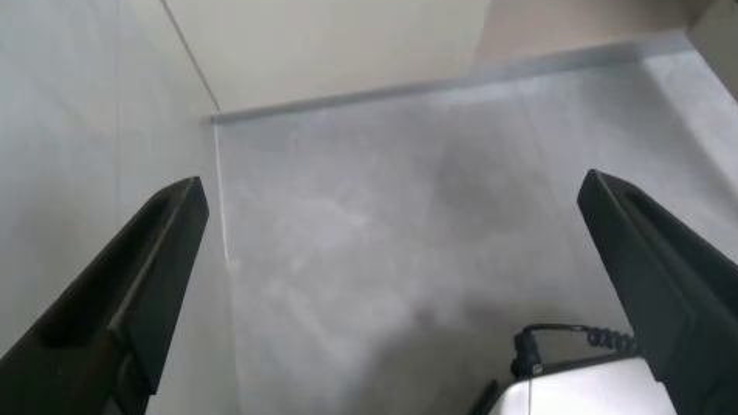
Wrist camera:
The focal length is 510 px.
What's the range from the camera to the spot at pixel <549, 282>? 832 millimeters or so.
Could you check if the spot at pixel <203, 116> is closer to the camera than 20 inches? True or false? False.
